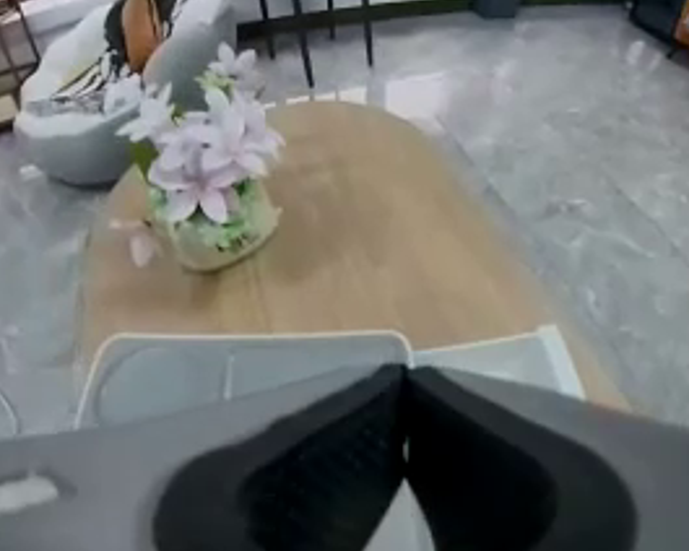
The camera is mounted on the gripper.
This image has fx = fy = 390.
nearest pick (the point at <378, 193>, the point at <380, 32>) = the point at <378, 193>
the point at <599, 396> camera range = 13.3 inches
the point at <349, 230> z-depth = 19.1 inches
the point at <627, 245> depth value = 37.7 inches
